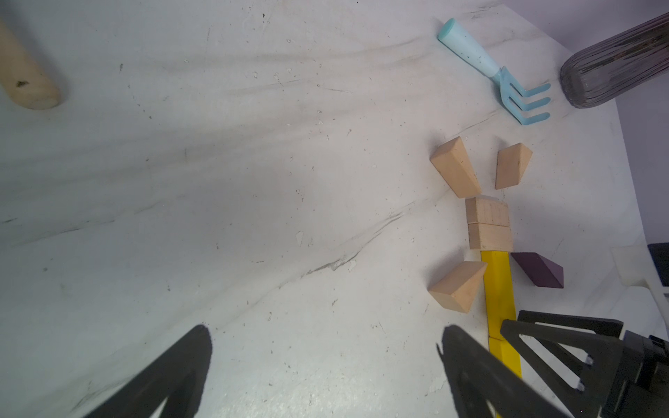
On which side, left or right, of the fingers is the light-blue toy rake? right
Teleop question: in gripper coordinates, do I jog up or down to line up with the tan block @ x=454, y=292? down
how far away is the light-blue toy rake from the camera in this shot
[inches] 12.4 inches
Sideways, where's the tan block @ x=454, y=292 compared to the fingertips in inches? 4.8 inches to the right
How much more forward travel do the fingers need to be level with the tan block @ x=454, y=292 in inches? 4.1 inches
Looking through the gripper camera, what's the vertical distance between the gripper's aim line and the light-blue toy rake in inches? 5.3 inches up
